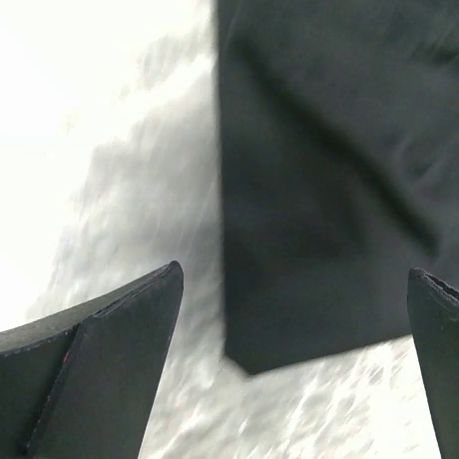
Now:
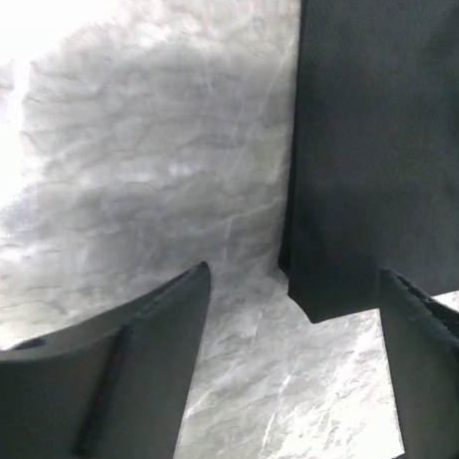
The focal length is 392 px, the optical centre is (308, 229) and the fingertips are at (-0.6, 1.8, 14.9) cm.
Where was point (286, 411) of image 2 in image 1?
[248, 451]
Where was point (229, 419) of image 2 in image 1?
[198, 457]
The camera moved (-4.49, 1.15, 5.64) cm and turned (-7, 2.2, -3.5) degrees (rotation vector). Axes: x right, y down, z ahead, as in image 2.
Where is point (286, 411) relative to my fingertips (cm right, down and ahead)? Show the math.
Same point in image 1: (248, 451)
Lens distortion: small
Corrected for the turn = (248, 451) rotated by (7, -2.2, 3.5) degrees = (225, 389)
Shift in x = 225 - 286 = -61 px
Pixels from centre = 225 - 308 = -83 px
Depth = (focal length * move right - pixels from centre * move ahead) / shift = (392 * (-4.49) - (-83) * 5.64) / (-61) = (-1760.08 - (-468.12)) / (-61) = -1291.96 / (-61) = 21.2 cm
Right of the camera = (x - centre x) * depth / focal length = (286 - 308) * 21.2 / 392 = -1.2 cm
Down from the camera = (y - centre y) * depth / focal length = (411 - 229) * 21.2 / 392 = 9.8 cm
From the fingertips = (right, down, depth) - fingertips = (-1.2, 9.8, 21.2) - (-0.6, 1.8, 14.9) = (-0.6, 8.0, 6.3) cm
Would the fingertips close on that exact spot? no
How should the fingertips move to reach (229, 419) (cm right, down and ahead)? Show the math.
Same point in image 1: (198, 457)
Lens distortion: small
Corrected for the turn = (198, 457) rotated by (7, -2.2, 3.5) degrees = (177, 392)
Shift in x = 177 - 229 = -52 px
Pixels from centre = 177 - 308 = -131 px
Depth = (focal length * move right - pixels from centre * move ahead) / shift = (392 * (-4.49) - (-131) * 5.64) / (-52) = (-1760.08 - (-738.84)) / (-52) = -1021.24 / (-52) = 19.6 cm
Right of the camera = (x - centre x) * depth / focal length = (229 - 308) * 19.6 / 392 = -4.0 cm
Down from the camera = (y - centre y) * depth / focal length = (419 - 229) * 19.6 / 392 = 9.5 cm
From the fingertips = (right, down, depth) - fingertips = (-4.0, 9.5, 19.6) - (-0.6, 1.8, 14.9) = (-3.4, 7.7, 4.7) cm
Would the fingertips close on that exact spot? no
